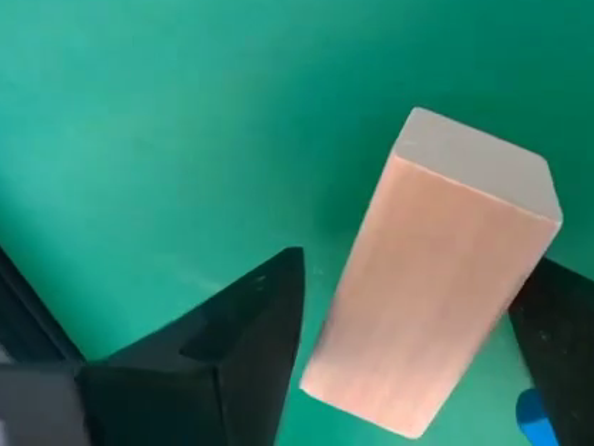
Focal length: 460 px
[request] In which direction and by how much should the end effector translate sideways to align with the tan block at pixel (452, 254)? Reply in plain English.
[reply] 0.5 centimeters to the right to line up with the tan block at pixel (452, 254).
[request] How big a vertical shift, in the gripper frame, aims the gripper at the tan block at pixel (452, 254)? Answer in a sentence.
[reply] Shift 1.8 centimeters up to line up.
